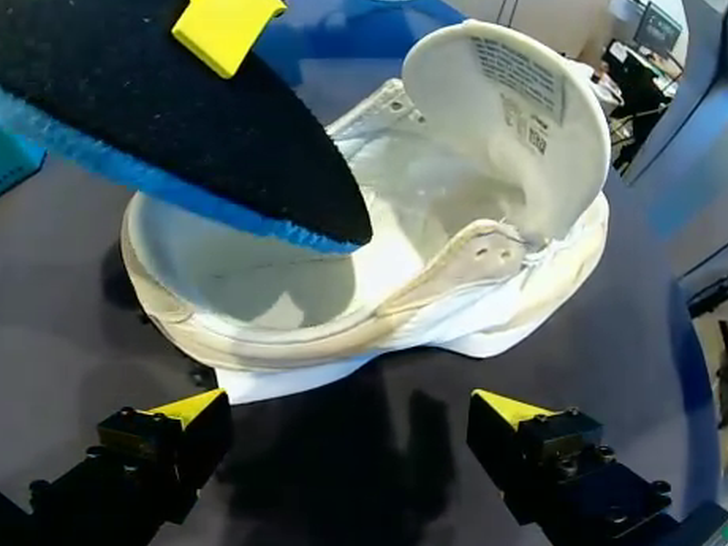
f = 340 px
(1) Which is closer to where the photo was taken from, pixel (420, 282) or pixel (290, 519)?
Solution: Pixel (420, 282)
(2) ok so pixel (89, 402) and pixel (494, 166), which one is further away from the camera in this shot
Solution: Pixel (89, 402)
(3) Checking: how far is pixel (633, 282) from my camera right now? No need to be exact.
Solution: 0.23 m
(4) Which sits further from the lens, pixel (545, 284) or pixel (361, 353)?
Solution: Pixel (545, 284)
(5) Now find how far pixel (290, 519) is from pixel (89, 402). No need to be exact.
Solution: 0.15 m
